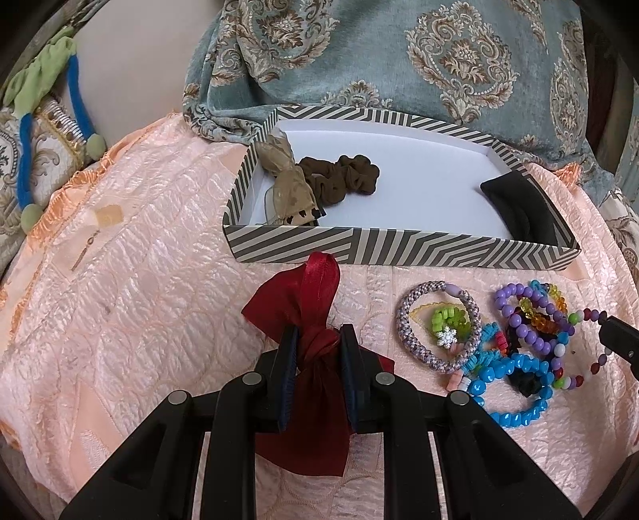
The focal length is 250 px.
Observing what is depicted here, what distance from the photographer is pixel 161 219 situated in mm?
165

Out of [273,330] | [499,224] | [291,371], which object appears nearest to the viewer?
[291,371]

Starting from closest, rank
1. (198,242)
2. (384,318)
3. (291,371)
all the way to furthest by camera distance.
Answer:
(291,371) → (384,318) → (198,242)

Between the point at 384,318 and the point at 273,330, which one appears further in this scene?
the point at 384,318

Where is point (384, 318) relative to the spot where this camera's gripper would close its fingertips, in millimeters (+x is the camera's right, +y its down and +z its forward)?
(39, -5, 11)

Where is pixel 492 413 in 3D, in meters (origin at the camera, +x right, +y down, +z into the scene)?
(0.099, 0.083, 0.096)

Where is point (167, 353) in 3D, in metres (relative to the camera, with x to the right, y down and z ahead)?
(-0.088, 0.049, 0.116)

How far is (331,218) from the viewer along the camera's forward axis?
0.629ft

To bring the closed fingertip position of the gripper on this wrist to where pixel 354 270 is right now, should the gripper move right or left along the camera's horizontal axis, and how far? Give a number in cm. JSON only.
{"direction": "right", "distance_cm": 2.3}

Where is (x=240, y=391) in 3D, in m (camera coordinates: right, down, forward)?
(-0.026, 0.040, 0.070)

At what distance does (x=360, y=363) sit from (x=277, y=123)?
295 mm

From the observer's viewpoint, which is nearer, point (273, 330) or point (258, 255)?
point (273, 330)

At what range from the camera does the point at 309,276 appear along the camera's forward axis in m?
0.113

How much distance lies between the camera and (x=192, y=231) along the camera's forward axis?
0.175 meters

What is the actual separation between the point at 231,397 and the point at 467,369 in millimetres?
119

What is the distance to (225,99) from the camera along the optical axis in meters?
0.301

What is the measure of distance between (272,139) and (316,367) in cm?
20.0

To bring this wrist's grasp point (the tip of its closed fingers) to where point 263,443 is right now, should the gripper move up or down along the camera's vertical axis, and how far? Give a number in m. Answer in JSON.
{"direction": "down", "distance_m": 0.045}

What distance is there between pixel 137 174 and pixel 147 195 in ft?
0.233

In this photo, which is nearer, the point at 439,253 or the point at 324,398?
the point at 324,398

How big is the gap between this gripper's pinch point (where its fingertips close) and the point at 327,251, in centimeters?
5.0

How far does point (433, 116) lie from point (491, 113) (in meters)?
0.121

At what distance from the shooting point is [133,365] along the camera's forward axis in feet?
0.352

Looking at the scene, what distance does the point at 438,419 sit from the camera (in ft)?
0.198

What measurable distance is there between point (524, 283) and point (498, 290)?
3.9cm

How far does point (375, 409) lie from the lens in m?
0.068

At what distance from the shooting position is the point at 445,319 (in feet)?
0.441
